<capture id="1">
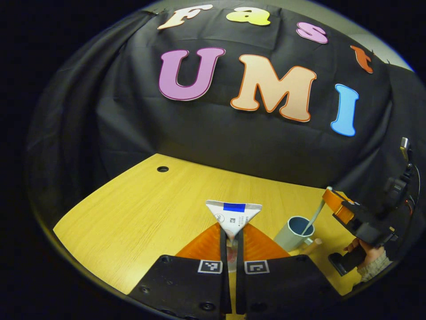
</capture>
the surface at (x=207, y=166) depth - 72 centimetres
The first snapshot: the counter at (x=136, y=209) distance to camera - 36 centimetres
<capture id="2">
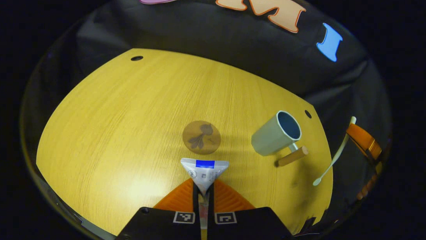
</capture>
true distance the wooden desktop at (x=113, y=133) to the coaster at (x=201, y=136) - 20 centimetres
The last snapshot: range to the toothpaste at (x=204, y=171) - 11 centimetres
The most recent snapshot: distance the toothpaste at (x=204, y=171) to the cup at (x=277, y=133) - 15 centimetres
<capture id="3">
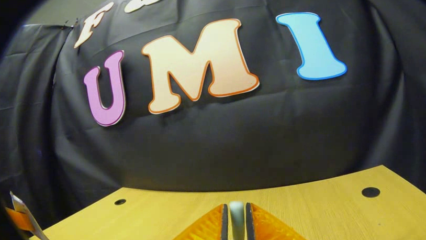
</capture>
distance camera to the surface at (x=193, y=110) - 54 centimetres
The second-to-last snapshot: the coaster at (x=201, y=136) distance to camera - 25 centimetres
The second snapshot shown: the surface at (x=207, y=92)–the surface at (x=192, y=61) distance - 23 centimetres
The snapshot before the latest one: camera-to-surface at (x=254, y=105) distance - 38 centimetres
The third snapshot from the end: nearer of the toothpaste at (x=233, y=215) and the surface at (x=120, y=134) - The toothpaste at (x=233, y=215)
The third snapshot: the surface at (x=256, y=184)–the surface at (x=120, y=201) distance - 51 centimetres
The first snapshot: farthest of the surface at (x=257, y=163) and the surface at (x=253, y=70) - The surface at (x=257, y=163)
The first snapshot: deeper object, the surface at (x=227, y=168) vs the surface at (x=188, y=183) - The surface at (x=227, y=168)
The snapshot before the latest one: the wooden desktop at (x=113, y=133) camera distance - 20 centimetres
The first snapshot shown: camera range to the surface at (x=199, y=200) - 45 centimetres
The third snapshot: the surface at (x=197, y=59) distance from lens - 53 centimetres
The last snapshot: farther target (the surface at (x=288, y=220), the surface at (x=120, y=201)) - The surface at (x=120, y=201)
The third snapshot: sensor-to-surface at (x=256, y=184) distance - 48 centimetres
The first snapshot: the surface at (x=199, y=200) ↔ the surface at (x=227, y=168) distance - 29 centimetres
